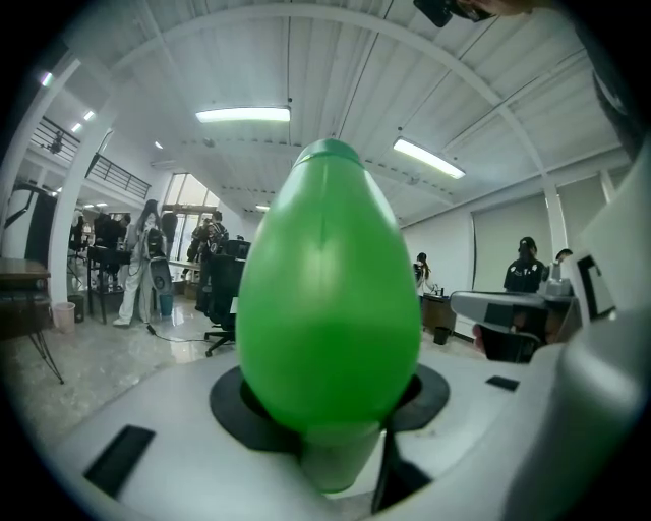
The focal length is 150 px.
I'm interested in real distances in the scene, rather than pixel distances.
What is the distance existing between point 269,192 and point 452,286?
512.3 cm

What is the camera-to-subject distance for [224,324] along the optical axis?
1.229m

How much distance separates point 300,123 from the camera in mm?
1699

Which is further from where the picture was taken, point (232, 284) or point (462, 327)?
point (462, 327)

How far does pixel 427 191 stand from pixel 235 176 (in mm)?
4217

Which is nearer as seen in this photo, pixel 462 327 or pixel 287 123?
pixel 287 123

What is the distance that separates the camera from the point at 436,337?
2.193 metres

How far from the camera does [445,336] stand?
208.8cm

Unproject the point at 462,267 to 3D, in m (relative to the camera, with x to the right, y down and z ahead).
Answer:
(2.834, 0.137, 2.650)

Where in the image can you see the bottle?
(329, 296)

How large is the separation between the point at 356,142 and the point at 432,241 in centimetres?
305.2

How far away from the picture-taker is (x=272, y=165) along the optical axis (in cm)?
270.1

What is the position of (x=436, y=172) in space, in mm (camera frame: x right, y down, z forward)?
(1906, -1550, 2152)

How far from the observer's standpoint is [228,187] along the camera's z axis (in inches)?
143.81

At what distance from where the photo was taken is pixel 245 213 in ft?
16.660

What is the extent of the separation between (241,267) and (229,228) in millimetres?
4786

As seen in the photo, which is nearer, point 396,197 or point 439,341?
point 439,341

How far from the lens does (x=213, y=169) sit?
108.39 inches
